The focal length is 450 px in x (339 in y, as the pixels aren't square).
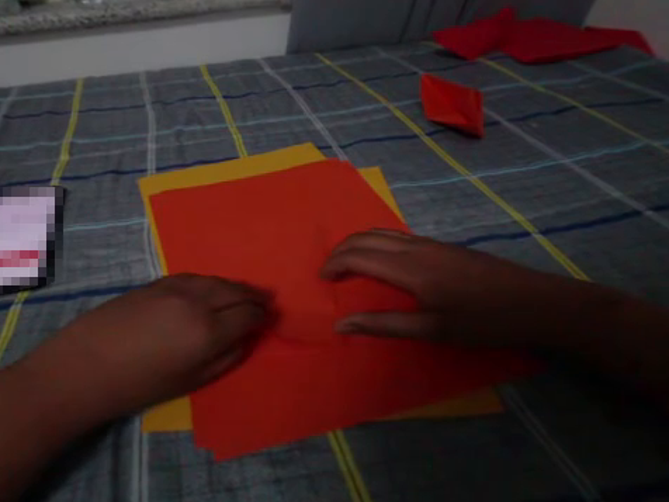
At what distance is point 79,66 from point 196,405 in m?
0.73

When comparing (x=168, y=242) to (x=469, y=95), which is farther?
(x=469, y=95)

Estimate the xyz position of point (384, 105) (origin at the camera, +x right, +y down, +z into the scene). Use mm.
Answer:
(69, -264, 599)

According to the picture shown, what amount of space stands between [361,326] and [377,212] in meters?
0.18

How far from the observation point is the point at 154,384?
25.0 cm

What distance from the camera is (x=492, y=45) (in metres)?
0.72

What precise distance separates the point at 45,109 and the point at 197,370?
59.3 cm

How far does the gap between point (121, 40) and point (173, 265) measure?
58.1cm

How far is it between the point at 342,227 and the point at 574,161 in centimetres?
27.3

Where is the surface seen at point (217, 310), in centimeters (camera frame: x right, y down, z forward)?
(-6.8, 4.5, 26.8)

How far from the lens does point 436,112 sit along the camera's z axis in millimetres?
565

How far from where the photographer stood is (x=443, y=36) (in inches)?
27.67

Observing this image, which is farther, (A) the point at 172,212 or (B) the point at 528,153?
(B) the point at 528,153

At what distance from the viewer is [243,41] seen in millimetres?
707

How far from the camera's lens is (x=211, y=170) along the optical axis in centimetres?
47.7

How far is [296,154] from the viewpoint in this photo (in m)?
0.50

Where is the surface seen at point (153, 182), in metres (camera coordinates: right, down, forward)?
(-0.197, -0.097, 0.458)

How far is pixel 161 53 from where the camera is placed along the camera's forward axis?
67.1cm

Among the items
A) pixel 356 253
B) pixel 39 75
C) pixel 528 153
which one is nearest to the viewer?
pixel 356 253

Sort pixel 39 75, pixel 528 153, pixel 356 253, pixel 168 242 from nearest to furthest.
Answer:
pixel 356 253
pixel 168 242
pixel 528 153
pixel 39 75

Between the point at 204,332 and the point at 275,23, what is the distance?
0.73 metres

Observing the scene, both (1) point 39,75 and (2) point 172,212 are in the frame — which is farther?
(1) point 39,75

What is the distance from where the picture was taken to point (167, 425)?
0.937ft
